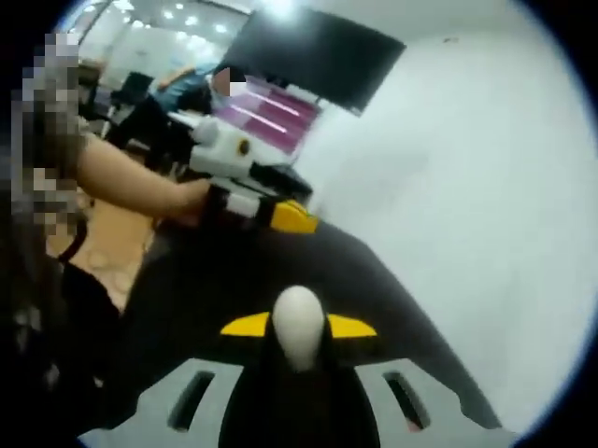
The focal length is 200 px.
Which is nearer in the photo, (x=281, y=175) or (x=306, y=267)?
(x=306, y=267)

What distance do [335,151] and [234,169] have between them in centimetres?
126.5

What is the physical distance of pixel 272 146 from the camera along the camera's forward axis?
0.638 metres

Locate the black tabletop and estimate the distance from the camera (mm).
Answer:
(188, 300), 155 mm

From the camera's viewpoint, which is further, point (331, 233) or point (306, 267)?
point (331, 233)

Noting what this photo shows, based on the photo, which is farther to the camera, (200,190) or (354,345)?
(200,190)

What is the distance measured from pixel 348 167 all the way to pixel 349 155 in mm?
104

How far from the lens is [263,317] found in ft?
0.316

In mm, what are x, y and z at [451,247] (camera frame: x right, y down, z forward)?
(498, 78, 503)

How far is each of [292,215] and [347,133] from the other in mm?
1343

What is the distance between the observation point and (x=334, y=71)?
498 millimetres

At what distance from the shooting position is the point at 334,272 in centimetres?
39.9

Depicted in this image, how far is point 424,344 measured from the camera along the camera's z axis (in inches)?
11.86

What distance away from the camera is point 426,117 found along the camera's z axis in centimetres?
73.0

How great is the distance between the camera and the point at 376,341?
7.2 centimetres

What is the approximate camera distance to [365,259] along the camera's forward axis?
0.623 metres

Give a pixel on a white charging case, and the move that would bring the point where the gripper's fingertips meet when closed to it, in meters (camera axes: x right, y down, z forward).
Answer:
(300,327), offset (-0.011, -0.006, -0.043)

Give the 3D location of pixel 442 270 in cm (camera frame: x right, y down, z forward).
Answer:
(46.4, 15.0, 50.6)

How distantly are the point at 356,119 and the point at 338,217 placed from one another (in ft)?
2.573
